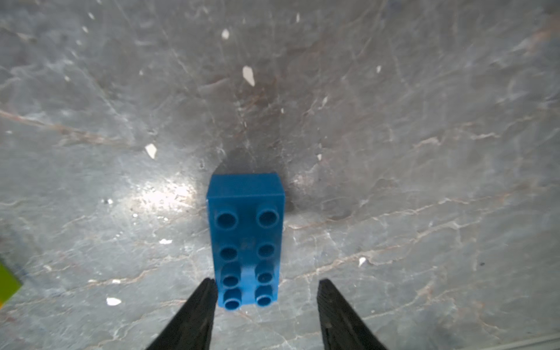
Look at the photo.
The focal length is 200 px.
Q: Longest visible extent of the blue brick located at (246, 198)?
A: 0.063 m
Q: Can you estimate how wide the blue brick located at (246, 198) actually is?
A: 0.030 m
